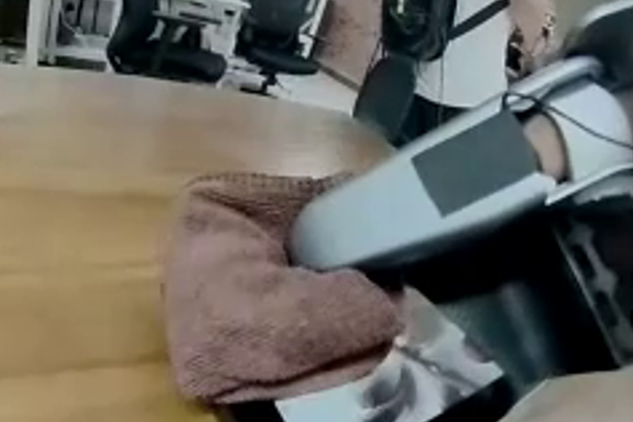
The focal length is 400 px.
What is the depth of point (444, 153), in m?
0.105
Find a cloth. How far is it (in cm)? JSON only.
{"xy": [249, 287], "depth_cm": 12.2}
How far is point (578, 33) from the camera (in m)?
0.089
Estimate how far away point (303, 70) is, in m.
2.661
